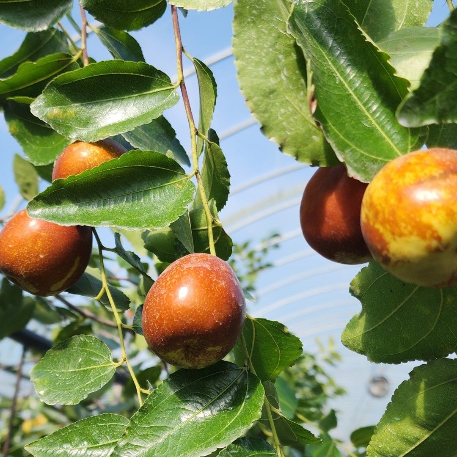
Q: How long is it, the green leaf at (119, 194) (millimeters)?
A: 55
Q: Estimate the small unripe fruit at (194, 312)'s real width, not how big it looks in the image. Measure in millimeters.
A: 36
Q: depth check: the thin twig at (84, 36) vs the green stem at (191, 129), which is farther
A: thin twig
